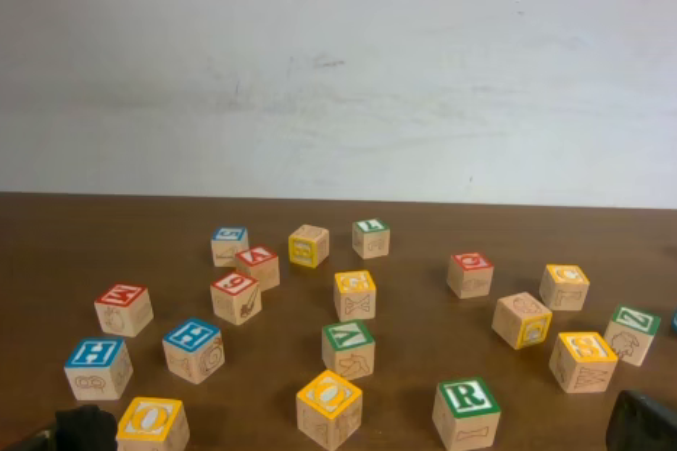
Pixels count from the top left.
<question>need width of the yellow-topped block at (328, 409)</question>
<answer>4.6cm.</answer>
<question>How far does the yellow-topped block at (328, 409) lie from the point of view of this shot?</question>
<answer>28.1cm.</answer>
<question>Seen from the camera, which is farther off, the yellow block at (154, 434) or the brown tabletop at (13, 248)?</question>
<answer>The brown tabletop.</answer>
